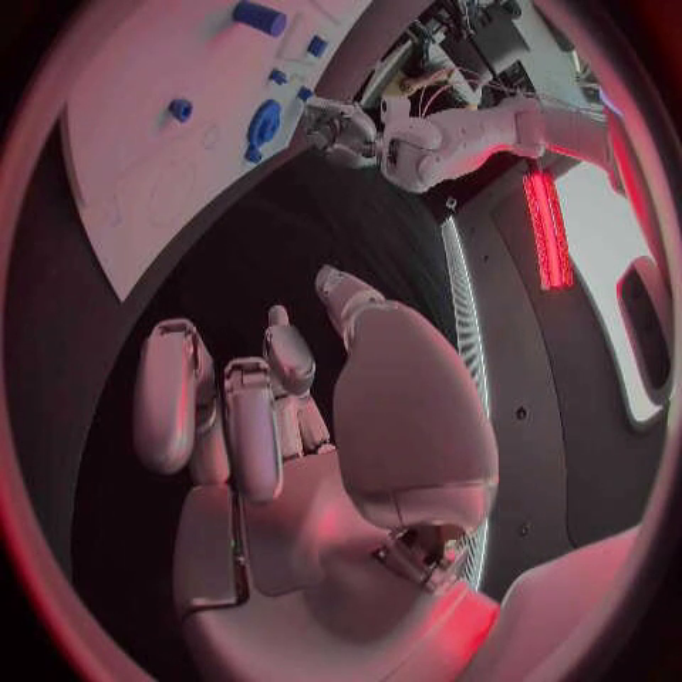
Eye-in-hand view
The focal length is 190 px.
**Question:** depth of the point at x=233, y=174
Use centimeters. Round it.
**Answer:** ~22 cm

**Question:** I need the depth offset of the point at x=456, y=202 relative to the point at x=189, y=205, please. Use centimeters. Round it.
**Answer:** ~218 cm

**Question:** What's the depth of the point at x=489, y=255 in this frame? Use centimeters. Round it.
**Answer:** ~161 cm

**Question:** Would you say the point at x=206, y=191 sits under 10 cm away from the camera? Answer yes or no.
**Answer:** no

